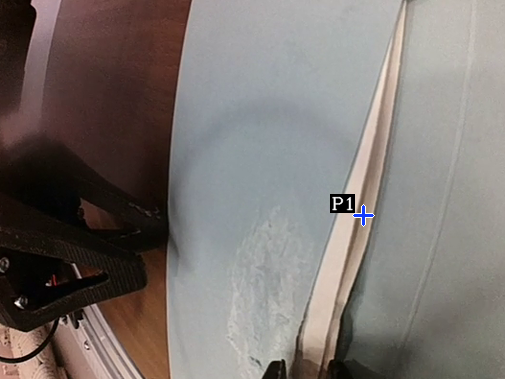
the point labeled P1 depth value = 0.081m.
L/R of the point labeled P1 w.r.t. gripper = Right.
